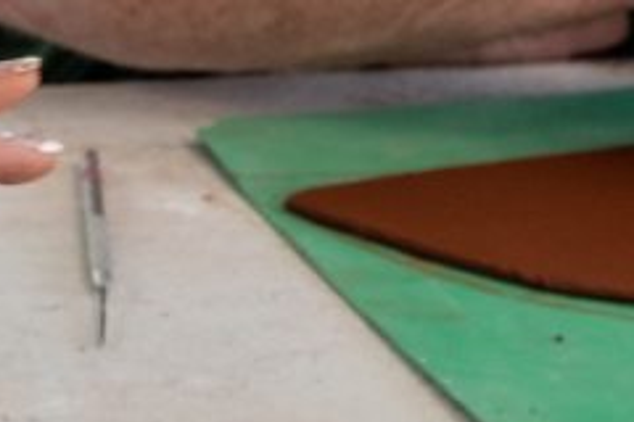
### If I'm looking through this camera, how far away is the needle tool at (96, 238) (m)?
1.350 m

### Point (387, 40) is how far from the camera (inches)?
58.2 in

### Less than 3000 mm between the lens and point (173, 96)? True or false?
True

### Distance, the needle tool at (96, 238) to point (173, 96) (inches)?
7.2 in

